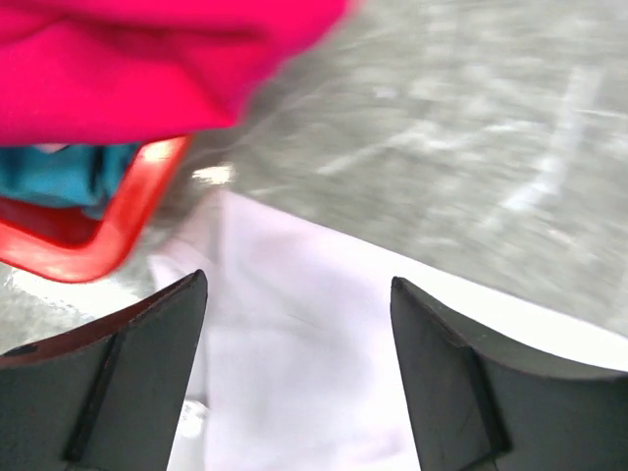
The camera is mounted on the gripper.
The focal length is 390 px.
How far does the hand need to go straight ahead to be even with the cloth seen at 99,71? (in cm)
4 cm ahead.
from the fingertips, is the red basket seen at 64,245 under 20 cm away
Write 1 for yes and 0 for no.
1
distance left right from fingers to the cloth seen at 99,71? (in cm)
Roughly 6 cm to the left for the cloth seen at 99,71.
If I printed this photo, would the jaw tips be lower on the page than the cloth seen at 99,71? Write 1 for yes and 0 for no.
1.
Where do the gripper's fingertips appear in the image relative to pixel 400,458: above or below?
In the image, the gripper's fingertips are above pixel 400,458.
